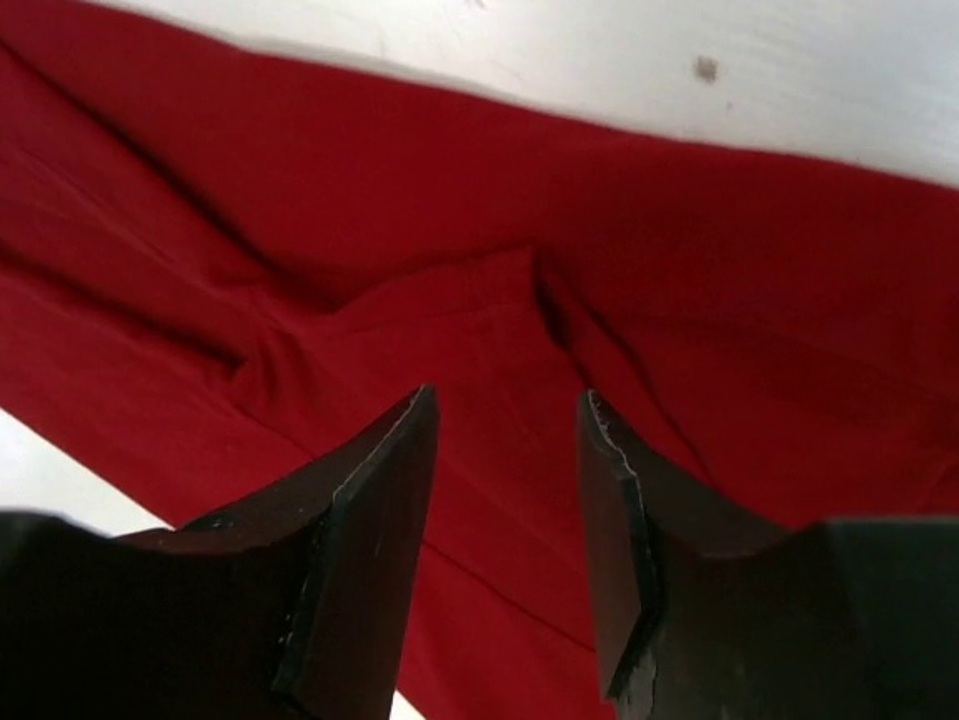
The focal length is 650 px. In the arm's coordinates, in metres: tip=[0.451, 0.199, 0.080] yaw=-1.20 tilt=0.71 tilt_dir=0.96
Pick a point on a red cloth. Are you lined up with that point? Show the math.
Red cloth: pixel (253, 245)
Going straight down, the gripper lands at: (588, 338)
Gap right in the image ≈ -0.130 m
Gap up in the image ≈ 0.017 m
Image right, in the arm's axes = (cos(yaw), sin(yaw)) = (cos(-1.20), sin(-1.20)) = (0.362, -0.932)
Image up, in the arm's axes = (-sin(yaw), cos(yaw)) = (0.932, 0.362)
Move = gap right × image right + gap up × image up = -0.130 × (0.362, -0.932) + 0.017 × (0.932, 0.362) = (-0.031, 0.127) m
Target = tip + move = (0.451, 0.199) + (-0.031, 0.127) = (0.420, 0.326) m
Length of the move = √((-0.031)² + 0.127²) = 0.131 m
Lined up (within 0.02 m)? 0.131 ≥ 0.02, so no
